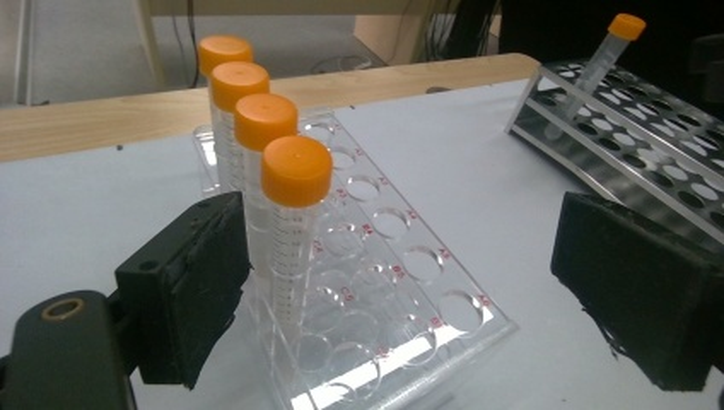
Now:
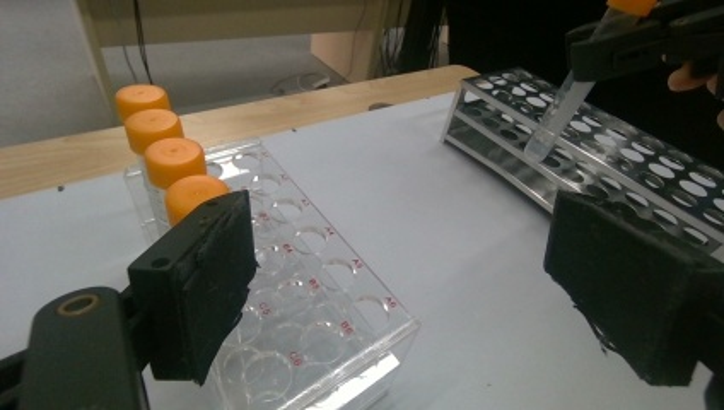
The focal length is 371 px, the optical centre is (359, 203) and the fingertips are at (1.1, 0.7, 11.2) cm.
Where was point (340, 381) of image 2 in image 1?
[433, 385]
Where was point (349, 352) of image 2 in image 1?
[444, 353]
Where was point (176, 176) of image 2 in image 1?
[270, 136]
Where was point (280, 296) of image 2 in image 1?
[360, 282]
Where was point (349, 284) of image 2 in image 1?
[434, 275]
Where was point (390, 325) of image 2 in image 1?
[486, 326]
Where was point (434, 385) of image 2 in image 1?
[506, 393]
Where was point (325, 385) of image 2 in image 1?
[417, 388]
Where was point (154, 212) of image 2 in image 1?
[221, 178]
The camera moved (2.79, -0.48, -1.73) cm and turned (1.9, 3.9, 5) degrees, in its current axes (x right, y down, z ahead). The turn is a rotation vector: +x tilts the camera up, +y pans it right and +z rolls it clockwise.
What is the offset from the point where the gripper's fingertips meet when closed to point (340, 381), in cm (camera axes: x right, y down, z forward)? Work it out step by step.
Match in image 1: (433, 385)
Lens distortion: small
With the camera's turn undone = (433, 385) rotated by (-1.9, -3.9, -5) degrees = (424, 392)
Parallax in x = 424 − 340 = 84 px
Pixels from centre = 424 − 359 = 65 px
Depth = (focal length × move right − pixels from centre × move ahead) / parallax = (371 × 2.79 − 65 × (-1.73)) / 84 = (1035.09 − (-112.45)) / 84 = 1147.54 / 84 = 13.7 cm
Right of the camera = (x − centre x) × depth / focal length = (340 − 359) × 13.7 / 371 = -0.7 cm
Down from the camera = (y − centre y) × depth / focal length = (381 − 203) × 13.7 / 371 = 6.6 cm
From the fingertips = (right, down, depth) − fingertips = (-0.7, 6.6, 13.7) − (1.1, 0.7, 11.2) = (-1.8, 5.9, 2.5) cm
Would closing now pinch that exact spot? no
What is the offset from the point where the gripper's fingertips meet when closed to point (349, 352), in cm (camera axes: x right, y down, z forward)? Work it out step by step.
Match in image 1: (444, 353)
Lens distortion: small
With the camera's turn undone = (444, 353) rotated by (-1.9, -3.9, -5) degrees = (432, 358)
Parallax in x = 432 − 349 = 83 px
Pixels from centre = 432 − 359 = 73 px
Depth = (focal length × move right − pixels from centre × move ahead) / parallax = (371 × 2.79 − 73 × (-1.73)) / 83 = (1035.09 − (-126.29)) / 83 = 1161.38 / 83 = 14.0 cm
Right of the camera = (x − centre x) × depth / focal length = (349 − 359) × 14.0 / 371 = -0.4 cm
Down from the camera = (y − centre y) × depth / focal length = (352 − 203) × 14.0 / 371 = 5.6 cm
From the fingertips = (right, down, depth) − fingertips = (-0.4, 5.6, 14.0) − (1.1, 0.7, 11.2) = (-1.5, 4.9, 2.8) cm
Would closing now pinch that exact spot? no
